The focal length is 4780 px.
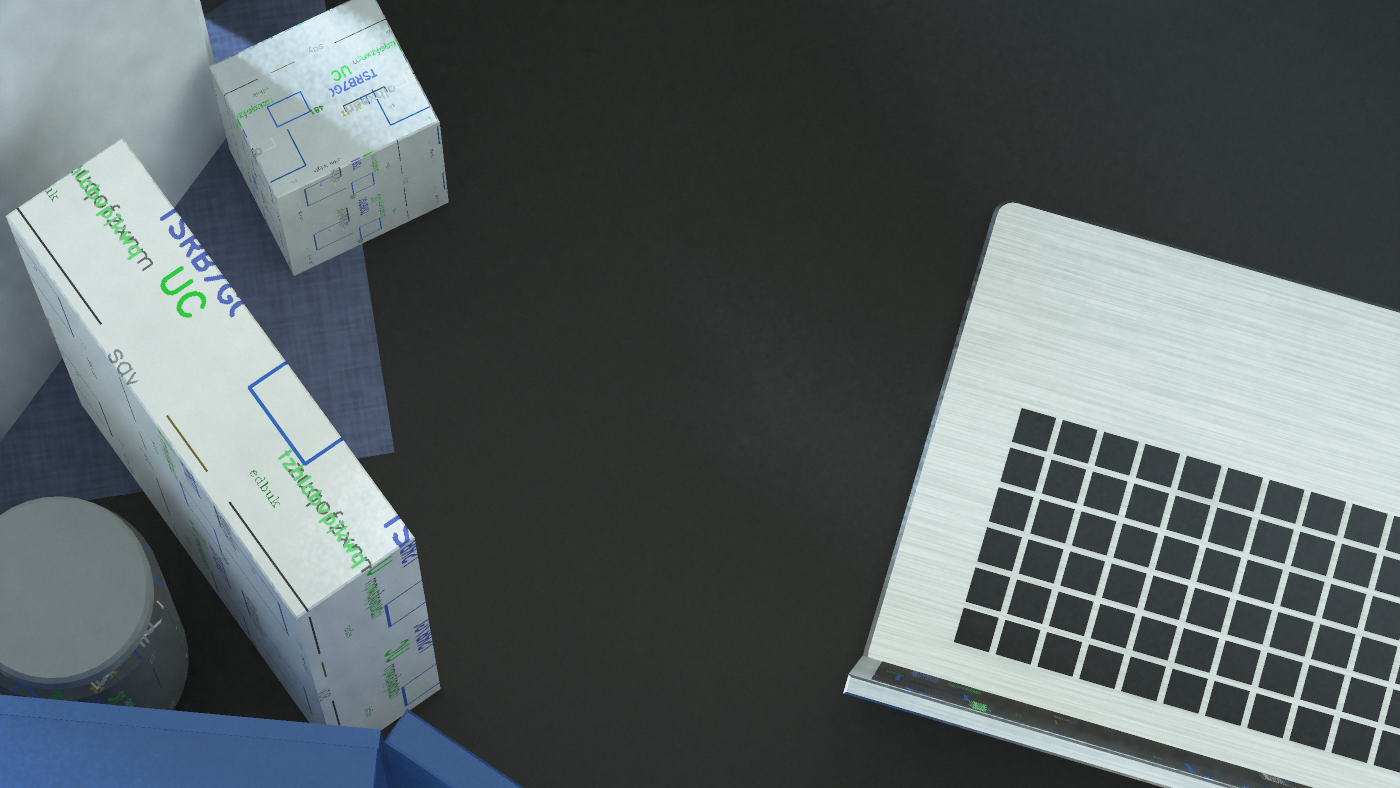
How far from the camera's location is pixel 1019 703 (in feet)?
6.752

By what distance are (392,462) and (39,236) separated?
0.302 meters

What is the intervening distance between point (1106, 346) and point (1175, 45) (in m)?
0.152

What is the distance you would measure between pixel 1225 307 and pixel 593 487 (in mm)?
294

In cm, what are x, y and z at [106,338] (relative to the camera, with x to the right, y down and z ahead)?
(-23.0, -2.2, 185.3)

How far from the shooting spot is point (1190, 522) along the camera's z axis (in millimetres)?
2110

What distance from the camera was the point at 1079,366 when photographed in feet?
6.987

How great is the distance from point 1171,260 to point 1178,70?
0.096 metres

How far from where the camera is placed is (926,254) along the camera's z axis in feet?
7.072

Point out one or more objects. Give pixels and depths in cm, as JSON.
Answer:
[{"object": "jar", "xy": [85, 609], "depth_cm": 195.9}]

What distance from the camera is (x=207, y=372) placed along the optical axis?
1850 millimetres

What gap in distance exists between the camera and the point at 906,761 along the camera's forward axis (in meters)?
2.092

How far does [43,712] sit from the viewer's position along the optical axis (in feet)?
5.399

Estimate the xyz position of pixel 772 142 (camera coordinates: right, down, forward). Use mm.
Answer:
(33, -114, 2169)

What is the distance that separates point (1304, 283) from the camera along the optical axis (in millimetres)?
2143

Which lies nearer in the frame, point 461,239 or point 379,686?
point 379,686
